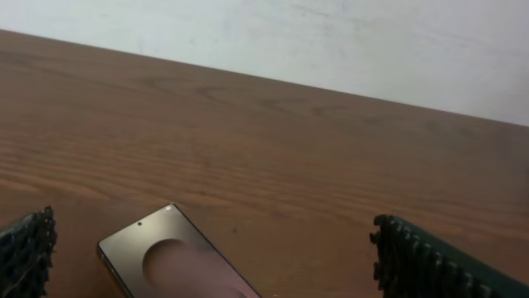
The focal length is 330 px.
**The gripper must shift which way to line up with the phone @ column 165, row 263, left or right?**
Left.

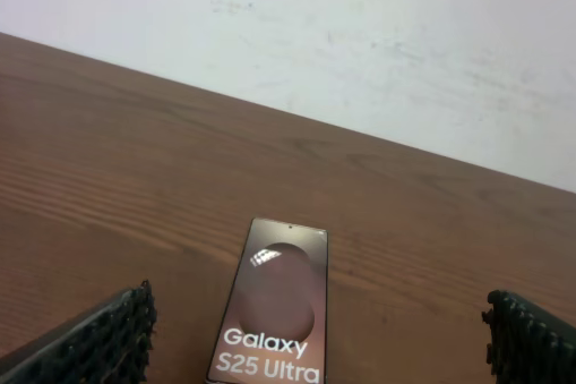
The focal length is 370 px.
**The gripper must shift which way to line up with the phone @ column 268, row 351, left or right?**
Left.

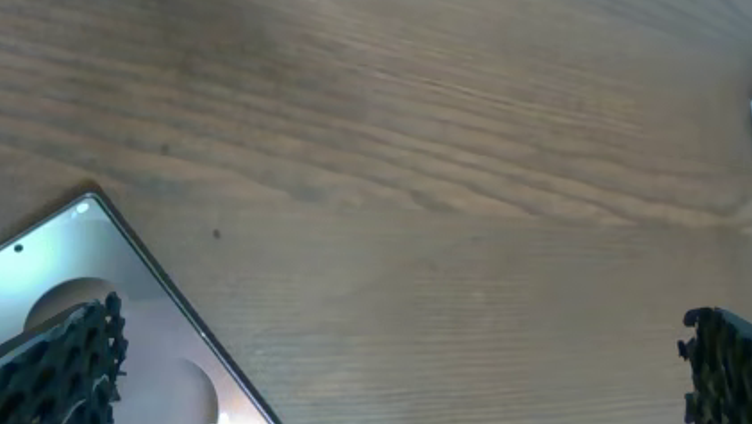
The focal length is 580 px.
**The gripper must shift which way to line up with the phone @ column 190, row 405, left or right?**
Left.

